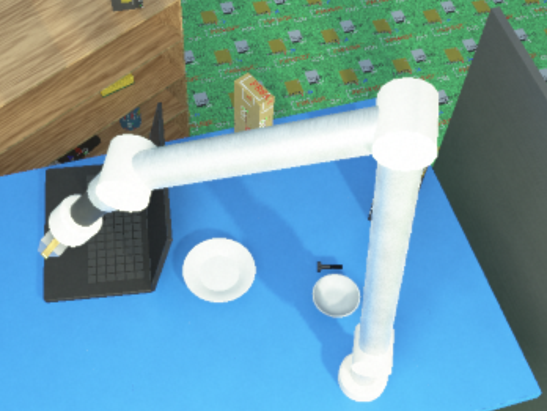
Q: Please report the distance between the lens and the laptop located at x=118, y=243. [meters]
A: 1.64 metres
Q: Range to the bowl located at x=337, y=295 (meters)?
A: 1.60 metres
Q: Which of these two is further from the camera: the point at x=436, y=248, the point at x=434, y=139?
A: the point at x=436, y=248
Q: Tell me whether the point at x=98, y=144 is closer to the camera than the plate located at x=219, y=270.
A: no
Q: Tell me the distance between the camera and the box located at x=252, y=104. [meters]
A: 1.66 metres
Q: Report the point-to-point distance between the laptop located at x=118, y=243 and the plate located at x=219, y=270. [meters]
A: 0.22 metres
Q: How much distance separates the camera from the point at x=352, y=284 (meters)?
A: 1.60 metres
